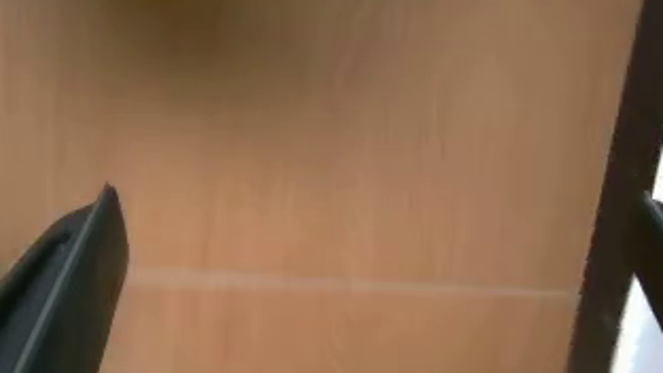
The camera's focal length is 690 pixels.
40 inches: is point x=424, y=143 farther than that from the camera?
No
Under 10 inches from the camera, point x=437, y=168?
No
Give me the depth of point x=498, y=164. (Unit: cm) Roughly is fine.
Point x=498, y=164 sits about 74 centimetres away.
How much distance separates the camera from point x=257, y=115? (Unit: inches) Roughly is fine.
27 inches or so.
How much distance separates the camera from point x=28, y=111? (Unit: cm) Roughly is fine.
It's 64 centimetres away.
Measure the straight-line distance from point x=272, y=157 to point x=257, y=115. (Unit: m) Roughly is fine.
Close to 0.04 metres.
